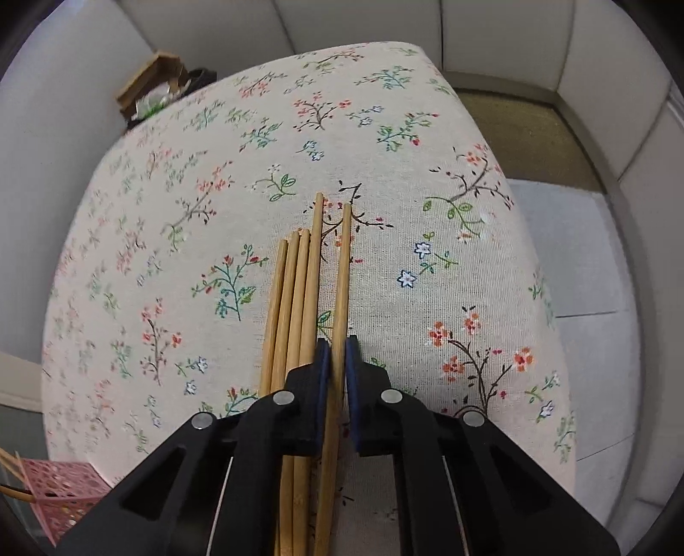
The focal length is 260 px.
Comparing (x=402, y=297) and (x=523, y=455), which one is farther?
(x=402, y=297)

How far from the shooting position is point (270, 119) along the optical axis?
0.196 m

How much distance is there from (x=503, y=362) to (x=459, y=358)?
0.023 meters

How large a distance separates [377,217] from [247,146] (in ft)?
0.436

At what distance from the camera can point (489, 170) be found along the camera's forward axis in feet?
0.448

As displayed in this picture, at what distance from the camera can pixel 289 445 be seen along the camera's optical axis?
65 mm

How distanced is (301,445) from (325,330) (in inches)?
2.79

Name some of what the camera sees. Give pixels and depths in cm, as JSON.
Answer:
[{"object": "cream floral tablecloth", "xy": [180, 240], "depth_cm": 17.6}]

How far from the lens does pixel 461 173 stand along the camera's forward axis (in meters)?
0.140

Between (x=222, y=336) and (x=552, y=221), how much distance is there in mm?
626

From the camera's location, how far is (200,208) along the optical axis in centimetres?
18.1

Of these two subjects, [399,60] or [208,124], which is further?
[208,124]

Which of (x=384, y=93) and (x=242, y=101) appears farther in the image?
(x=242, y=101)

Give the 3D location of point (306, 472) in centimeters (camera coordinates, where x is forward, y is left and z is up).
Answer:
(10.4, 1.5, -9.2)

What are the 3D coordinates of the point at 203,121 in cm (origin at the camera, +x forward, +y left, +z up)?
(22.8, 15.1, 18.3)

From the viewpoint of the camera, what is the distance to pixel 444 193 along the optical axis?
13.8cm

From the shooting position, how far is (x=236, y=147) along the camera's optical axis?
19.4 centimetres

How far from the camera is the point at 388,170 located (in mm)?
152
